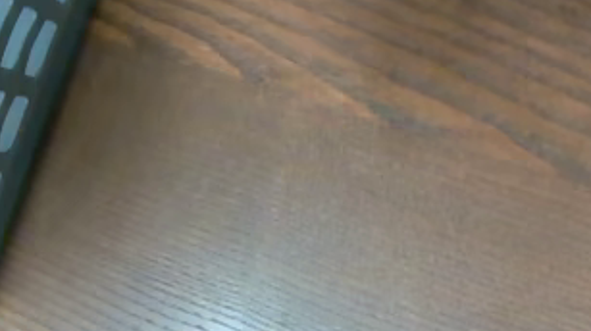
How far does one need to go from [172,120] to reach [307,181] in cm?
7.8

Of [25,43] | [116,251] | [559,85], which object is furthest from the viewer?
[116,251]

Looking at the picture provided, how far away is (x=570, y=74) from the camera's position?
30.5cm

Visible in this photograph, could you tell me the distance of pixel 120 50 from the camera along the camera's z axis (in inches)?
13.11

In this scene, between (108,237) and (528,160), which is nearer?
(528,160)

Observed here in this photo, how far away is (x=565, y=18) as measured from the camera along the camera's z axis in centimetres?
30.7

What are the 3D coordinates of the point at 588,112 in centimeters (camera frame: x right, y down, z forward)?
(14.1, -2.5, 30.3)

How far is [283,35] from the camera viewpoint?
32.3cm

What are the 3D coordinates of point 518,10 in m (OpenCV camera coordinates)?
(0.110, -0.076, 0.309)

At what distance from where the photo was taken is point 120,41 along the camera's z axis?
0.333 m

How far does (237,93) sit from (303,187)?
0.060 metres

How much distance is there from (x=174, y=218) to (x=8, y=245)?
9.4 centimetres

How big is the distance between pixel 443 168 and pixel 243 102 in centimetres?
10.6

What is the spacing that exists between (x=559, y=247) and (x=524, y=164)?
43 millimetres

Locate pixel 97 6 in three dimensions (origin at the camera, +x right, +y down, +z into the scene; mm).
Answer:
(-107, -86, 336)

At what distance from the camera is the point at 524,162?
1.002 feet

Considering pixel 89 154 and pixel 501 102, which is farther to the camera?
pixel 89 154

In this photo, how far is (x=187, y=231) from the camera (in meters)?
0.324

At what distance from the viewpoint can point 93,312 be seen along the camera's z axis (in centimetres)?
32.7

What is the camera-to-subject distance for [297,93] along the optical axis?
321 millimetres

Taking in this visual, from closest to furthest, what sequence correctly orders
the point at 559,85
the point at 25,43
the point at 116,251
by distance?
the point at 25,43, the point at 559,85, the point at 116,251

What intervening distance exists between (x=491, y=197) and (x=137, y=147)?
0.182 meters
